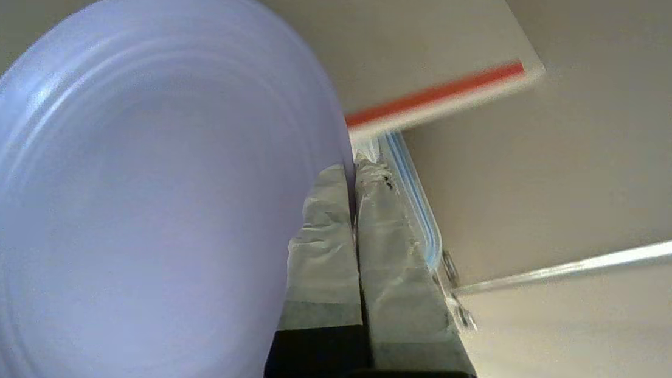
The red-edged shelf @ (435,92) closer than 10 inches to the lens? Answer yes or no.
Yes.
What distance is the spot at (87,213) from the camera at (inches)? Just the number.
7.1
what is distance between the spot at (370,177) and the red-edged shelf @ (435,92)
In inches, please. Just the number.
4.5
Checking: how far is the spot at (638,10) from my camera right now (inches)? Just the number.
5.7
Which one is deeper in the image, the spot at (370,177) or the spot at (419,169)?
spot at (419,169)
